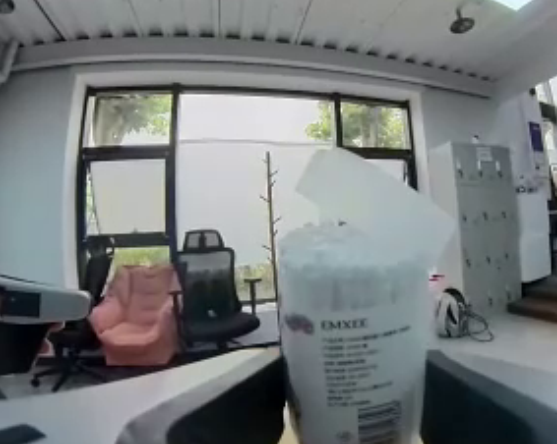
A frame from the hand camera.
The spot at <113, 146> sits 285 cm from the camera.
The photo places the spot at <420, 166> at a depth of 306 cm.
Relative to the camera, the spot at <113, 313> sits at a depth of 219 cm.
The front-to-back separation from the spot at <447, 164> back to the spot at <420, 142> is 51 cm.
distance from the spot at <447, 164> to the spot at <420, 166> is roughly 54 cm
